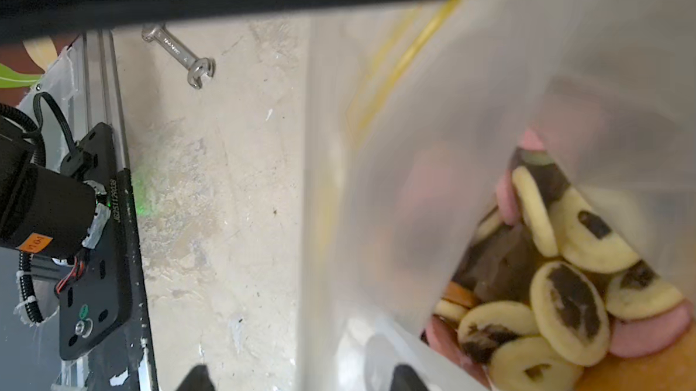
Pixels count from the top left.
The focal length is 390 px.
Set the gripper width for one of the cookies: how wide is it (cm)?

Approx. 2 cm.

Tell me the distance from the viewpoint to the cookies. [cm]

Approx. 13 cm.

